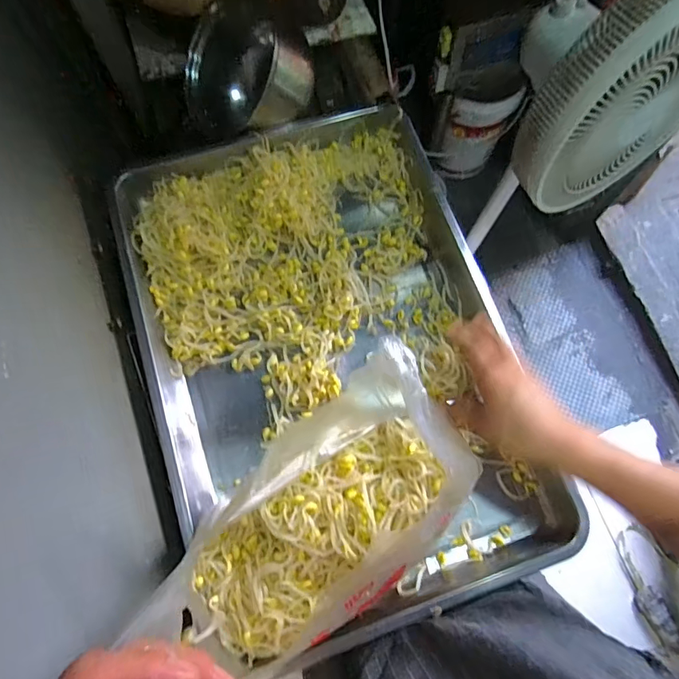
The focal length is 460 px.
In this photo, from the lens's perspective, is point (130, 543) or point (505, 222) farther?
point (505, 222)

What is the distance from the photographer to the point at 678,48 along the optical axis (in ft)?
1.759

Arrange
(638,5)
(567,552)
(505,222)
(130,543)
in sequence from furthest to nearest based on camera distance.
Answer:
(505,222)
(638,5)
(567,552)
(130,543)

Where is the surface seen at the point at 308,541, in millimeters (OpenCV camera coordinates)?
(-27, 178, 395)

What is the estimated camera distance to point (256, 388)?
0.542 m

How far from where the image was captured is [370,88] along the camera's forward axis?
89.7 centimetres

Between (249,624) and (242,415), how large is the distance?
0.213 metres

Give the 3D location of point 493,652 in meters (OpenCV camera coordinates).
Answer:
(0.112, 0.227, 0.316)

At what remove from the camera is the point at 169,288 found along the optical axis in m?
0.562

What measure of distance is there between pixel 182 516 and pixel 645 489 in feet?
1.363

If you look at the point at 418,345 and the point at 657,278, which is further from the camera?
the point at 657,278

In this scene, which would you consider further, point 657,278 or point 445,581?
point 657,278

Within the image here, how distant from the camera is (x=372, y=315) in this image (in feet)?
1.863

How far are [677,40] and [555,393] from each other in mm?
1250

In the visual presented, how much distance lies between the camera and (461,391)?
1.728 feet

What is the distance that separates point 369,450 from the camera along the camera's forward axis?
0.427m

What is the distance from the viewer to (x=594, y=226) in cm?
168.4

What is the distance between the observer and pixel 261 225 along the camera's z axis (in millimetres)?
586

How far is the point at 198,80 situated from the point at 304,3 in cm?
18.4

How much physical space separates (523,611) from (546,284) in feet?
4.830

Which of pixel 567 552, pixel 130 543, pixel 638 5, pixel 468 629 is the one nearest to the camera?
pixel 468 629

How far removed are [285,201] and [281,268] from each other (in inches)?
3.25

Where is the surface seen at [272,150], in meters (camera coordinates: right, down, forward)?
(-0.085, -0.245, 0.608)
